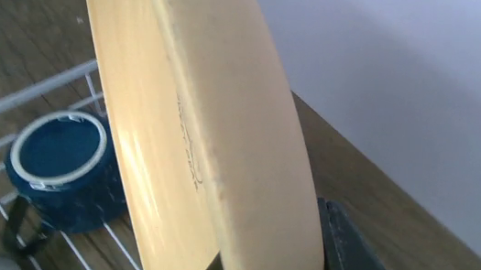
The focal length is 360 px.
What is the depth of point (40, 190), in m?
0.275
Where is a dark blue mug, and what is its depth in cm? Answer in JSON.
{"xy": [61, 162], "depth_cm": 29.0}
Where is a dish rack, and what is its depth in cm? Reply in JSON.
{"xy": [85, 70], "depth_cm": 33.9}
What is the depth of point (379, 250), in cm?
41.0
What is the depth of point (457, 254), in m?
0.429
